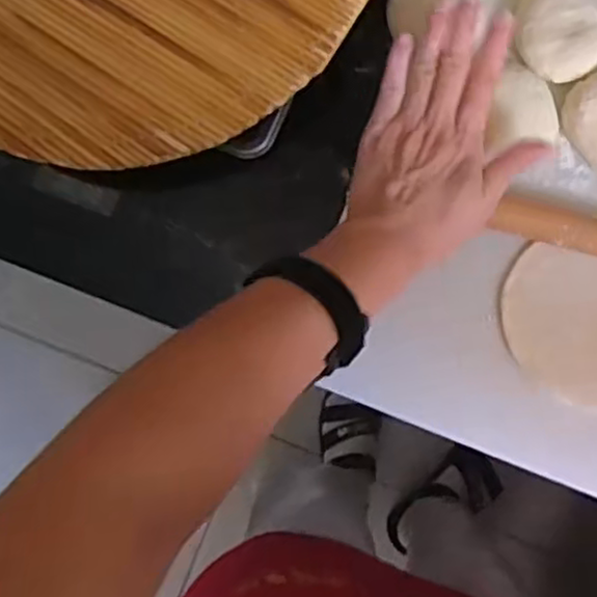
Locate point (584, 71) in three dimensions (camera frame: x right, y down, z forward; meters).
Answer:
(0.205, -0.163, 0.486)

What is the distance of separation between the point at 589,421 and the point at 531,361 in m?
0.059

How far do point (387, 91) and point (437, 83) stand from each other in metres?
0.034

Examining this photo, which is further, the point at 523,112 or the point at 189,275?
the point at 189,275

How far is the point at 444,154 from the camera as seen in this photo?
0.457 m

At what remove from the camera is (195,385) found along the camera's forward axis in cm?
35.4

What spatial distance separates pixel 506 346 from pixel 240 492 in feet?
2.494

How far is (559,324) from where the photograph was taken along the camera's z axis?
1.647 feet

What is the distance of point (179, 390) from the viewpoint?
13.70 inches

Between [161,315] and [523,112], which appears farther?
[161,315]

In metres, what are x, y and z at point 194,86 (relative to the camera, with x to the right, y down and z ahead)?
(-0.069, -0.144, 0.489)

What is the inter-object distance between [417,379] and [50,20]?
1.164 ft

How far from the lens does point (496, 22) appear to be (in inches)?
17.45

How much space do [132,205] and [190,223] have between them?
0.154 ft

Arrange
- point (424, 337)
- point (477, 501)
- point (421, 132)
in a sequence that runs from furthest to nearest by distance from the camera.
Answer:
1. point (477, 501)
2. point (424, 337)
3. point (421, 132)

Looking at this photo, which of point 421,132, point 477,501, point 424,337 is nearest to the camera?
point 421,132

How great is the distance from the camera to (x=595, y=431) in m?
0.509

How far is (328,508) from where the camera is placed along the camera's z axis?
85.9 centimetres

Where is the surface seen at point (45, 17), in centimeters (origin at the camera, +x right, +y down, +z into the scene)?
(-17.2, -19.4, 50.4)

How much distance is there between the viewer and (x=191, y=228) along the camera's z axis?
548mm

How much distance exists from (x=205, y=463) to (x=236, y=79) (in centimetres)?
25.9

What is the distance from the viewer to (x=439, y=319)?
51.0 centimetres

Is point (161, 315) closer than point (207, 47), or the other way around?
point (207, 47)
